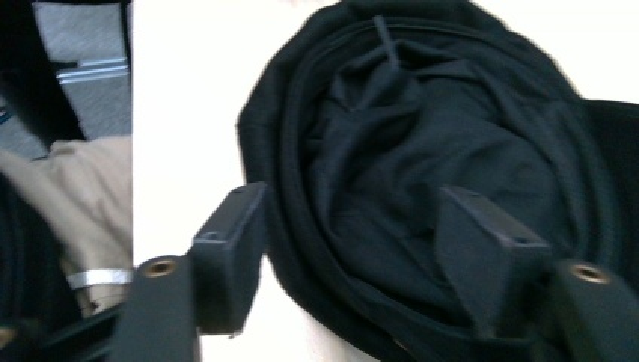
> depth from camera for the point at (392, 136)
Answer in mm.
about 197 mm
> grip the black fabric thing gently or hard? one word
Gently
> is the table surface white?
Yes, it's white
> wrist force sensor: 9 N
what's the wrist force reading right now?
9 N
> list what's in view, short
Black fabric item, white tabletop, gripper fingers, beige cloth, grey floor
